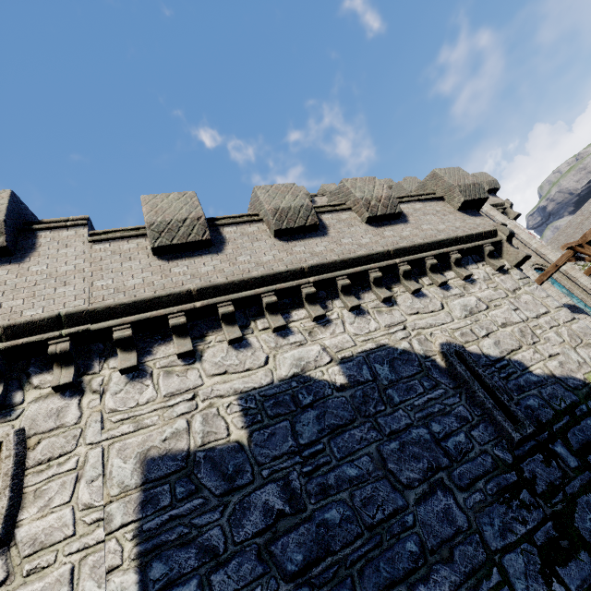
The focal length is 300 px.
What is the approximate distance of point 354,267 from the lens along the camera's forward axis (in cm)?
786

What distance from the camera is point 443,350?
681 cm

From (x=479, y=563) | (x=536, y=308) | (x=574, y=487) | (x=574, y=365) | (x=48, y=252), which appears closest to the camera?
(x=479, y=563)

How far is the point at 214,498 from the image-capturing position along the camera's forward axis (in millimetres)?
4480

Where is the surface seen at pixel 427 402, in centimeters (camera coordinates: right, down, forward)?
(268, 218, 603)

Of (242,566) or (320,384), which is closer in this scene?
(242,566)

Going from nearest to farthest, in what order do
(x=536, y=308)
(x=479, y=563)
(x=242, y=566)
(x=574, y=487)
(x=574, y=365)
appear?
(x=242, y=566) < (x=479, y=563) < (x=574, y=487) < (x=574, y=365) < (x=536, y=308)

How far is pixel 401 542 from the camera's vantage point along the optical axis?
14.6ft

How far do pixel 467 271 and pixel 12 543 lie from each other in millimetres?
10852

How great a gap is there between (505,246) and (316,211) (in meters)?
6.43

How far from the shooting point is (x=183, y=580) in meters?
3.86

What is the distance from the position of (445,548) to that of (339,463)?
1.90 m

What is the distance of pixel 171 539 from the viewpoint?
4102 mm

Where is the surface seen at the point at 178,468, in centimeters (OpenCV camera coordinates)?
(-184, 273, 466)

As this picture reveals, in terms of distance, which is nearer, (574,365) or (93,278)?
(93,278)

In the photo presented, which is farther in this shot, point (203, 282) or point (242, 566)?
point (203, 282)

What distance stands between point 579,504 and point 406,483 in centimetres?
314

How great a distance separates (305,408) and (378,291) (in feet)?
12.1

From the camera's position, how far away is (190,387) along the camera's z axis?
552 centimetres

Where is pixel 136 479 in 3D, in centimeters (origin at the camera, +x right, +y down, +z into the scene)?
(-242, 280, 448)

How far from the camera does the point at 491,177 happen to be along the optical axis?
21688mm

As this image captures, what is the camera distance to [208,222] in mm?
8117

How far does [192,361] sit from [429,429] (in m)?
4.79
